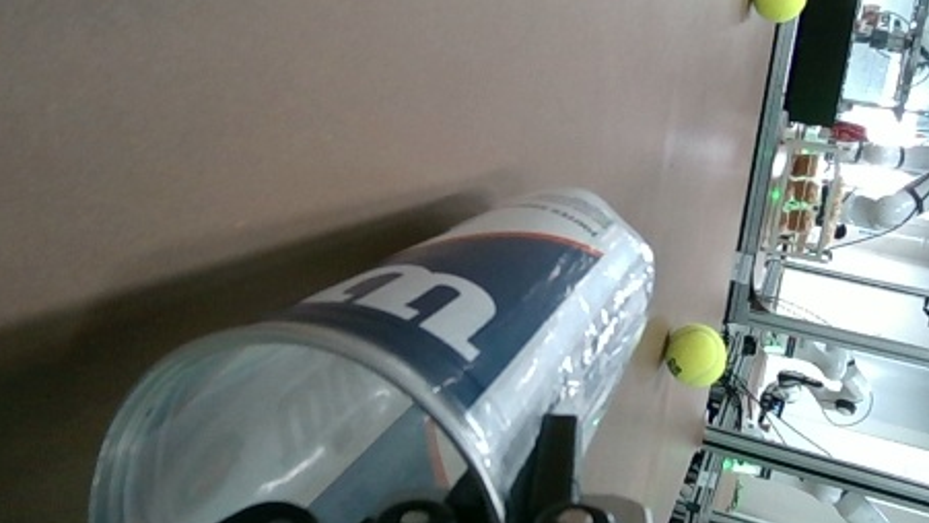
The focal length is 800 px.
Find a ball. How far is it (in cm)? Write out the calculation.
Location: (695, 349)
Edges: (696, 324), (696, 386)
Span in pixels = 386 − 324 = 62 px
Actual span ≈ 6.7 cm
Depth = focal length × actual span ÷ span in pixels = 800 × 6.7 ÷ 62 = 86.5 cm
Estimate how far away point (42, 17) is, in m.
0.127
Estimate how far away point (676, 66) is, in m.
0.631
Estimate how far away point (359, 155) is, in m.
0.223
